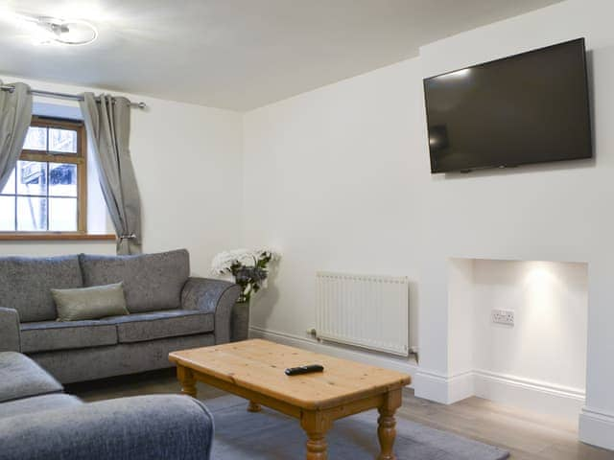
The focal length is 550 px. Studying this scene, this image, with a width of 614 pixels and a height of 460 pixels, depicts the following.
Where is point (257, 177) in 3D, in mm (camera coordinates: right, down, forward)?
(-481, -509, 5316)

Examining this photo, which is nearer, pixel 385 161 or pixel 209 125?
pixel 385 161

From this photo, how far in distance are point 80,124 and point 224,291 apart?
2.03 m

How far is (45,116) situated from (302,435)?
3440mm

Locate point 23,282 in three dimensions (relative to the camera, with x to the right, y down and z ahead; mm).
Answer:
(-1964, 362, 3785)

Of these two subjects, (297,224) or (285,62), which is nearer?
(285,62)

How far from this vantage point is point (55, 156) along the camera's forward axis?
4617mm

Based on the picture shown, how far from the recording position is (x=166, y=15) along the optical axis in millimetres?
3049

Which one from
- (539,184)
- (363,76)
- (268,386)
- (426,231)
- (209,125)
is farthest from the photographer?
(209,125)

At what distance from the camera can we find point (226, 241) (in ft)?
17.6

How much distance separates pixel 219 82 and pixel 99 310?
199 centimetres

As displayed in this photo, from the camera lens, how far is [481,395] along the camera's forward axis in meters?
3.53

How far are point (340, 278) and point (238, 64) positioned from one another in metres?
1.77

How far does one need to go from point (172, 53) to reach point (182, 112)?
4.69ft

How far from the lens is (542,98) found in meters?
2.80

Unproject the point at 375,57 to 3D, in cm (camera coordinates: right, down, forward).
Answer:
(47, -119, 377)

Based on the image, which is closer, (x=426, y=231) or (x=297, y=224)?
(x=426, y=231)

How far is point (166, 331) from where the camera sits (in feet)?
12.6

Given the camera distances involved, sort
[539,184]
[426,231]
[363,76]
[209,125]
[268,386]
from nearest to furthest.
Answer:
[268,386] → [539,184] → [426,231] → [363,76] → [209,125]

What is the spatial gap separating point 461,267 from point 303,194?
67.7 inches

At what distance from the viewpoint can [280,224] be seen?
5.03m

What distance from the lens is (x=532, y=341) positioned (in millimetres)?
3275

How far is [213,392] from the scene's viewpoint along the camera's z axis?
3598 mm
